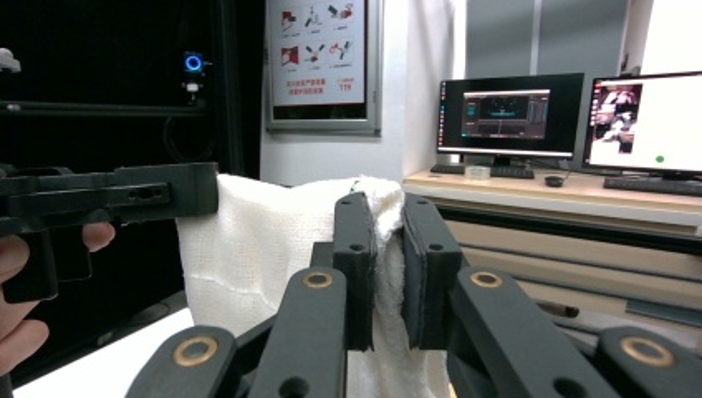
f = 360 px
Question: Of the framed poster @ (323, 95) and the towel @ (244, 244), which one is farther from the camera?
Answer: the framed poster

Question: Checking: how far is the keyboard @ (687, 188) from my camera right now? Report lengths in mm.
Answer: around 1217 mm

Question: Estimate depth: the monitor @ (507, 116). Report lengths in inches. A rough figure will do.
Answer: around 65 in

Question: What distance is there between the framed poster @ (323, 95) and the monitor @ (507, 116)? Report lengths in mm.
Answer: around 851 mm

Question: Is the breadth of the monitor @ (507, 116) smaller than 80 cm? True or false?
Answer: true

